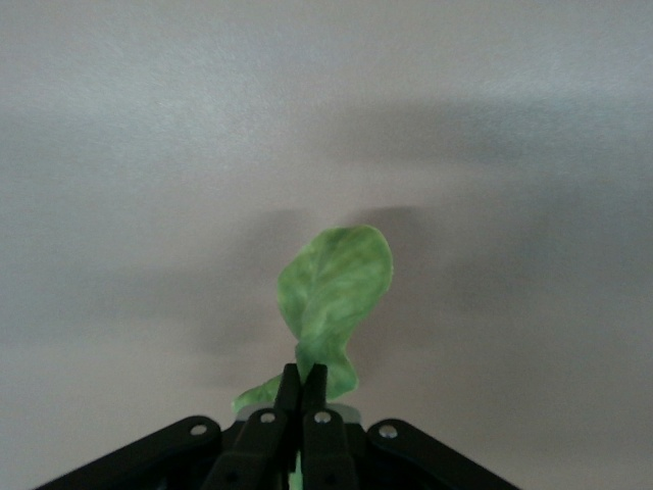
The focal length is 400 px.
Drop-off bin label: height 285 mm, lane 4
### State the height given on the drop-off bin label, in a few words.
285 mm

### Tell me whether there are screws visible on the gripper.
Yes, there are.

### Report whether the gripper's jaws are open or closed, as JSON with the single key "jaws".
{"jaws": "closed"}

### For my depth test, please say which of the lettuce at 337,290 and the surface at 265,193 is the farther object.
The surface at 265,193

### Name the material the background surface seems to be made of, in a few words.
Smooth, brushed metal

